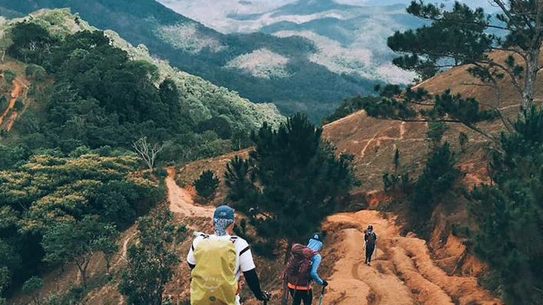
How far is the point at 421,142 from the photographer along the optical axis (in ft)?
130

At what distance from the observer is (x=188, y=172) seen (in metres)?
48.7

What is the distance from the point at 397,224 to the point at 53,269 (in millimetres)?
30984

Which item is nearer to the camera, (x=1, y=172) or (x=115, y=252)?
(x=115, y=252)

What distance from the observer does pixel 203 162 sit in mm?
49851

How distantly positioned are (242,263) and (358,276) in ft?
39.1

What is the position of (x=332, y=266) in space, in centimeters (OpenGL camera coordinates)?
(254, -473, -2136)

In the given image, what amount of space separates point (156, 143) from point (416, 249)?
48.2 m

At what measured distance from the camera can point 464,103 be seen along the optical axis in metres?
24.5

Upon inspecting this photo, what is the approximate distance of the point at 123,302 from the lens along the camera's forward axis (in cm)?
3165

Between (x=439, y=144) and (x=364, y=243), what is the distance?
14247mm

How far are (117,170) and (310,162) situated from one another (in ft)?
112

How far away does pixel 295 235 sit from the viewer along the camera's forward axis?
68.1ft

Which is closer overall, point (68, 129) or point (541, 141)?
point (541, 141)

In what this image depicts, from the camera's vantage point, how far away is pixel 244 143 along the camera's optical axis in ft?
180

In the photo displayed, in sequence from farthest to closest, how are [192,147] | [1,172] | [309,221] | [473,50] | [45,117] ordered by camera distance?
[45,117], [192,147], [1,172], [473,50], [309,221]

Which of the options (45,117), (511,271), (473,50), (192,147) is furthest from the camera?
(45,117)

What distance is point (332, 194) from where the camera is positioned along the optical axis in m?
21.5

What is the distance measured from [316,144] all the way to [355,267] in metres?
4.99

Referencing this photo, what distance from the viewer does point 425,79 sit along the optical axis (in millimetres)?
61427

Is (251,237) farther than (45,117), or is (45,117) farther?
(45,117)

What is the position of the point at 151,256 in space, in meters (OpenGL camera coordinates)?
(-6.41, -5.59, -27.76)

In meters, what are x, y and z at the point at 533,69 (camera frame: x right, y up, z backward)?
(11.95, 3.74, -24.24)
